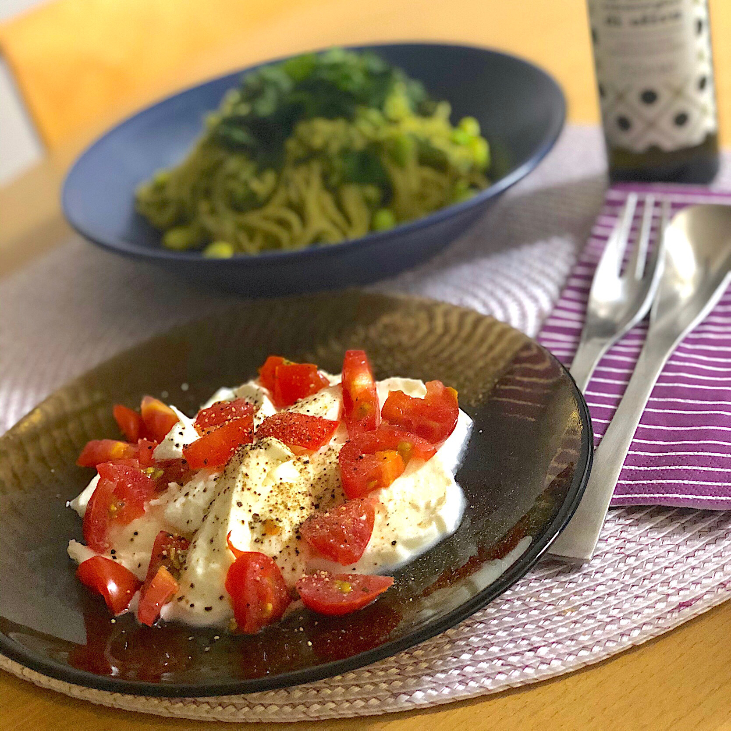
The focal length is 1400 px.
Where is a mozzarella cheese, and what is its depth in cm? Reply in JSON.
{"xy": [282, 504], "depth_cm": 42.0}
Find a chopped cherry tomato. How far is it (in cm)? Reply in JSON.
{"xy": [340, 591], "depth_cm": 39.6}
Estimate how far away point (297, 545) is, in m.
0.41
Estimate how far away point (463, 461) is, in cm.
43.6
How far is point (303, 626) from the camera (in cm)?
39.7
